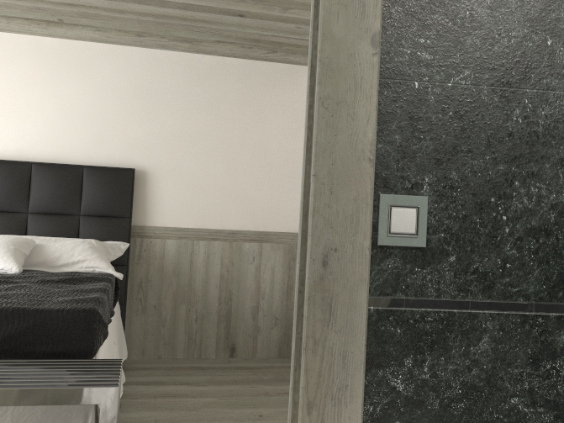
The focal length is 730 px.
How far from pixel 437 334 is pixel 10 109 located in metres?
5.36

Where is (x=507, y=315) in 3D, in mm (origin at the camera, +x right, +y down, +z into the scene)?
(574, 267, 1833)

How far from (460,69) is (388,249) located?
497 mm

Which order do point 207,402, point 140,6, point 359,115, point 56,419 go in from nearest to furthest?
point 359,115 → point 56,419 → point 207,402 → point 140,6

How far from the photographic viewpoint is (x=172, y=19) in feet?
19.4

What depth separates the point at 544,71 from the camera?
72.4 inches

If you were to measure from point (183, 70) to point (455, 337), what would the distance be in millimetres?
5198

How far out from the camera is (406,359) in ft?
6.01

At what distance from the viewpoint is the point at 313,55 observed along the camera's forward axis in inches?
74.2

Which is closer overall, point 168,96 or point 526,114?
point 526,114

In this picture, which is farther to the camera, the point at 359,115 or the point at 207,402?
the point at 207,402

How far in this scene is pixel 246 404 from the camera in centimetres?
507

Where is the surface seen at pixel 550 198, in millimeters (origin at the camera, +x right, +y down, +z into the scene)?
(693, -32, 1838)

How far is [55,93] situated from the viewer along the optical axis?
6.43 m

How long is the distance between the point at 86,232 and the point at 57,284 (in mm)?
1593

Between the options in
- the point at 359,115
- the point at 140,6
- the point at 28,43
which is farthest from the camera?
the point at 28,43

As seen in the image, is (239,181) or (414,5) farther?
(239,181)

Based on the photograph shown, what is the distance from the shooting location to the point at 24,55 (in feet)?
20.9

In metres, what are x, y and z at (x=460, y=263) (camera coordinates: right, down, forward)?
(0.45, 0.13, 1.83)

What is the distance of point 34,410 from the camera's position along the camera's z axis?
3.58m

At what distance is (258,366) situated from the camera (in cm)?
637

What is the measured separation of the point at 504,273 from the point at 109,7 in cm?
460

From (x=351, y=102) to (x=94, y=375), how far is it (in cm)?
197
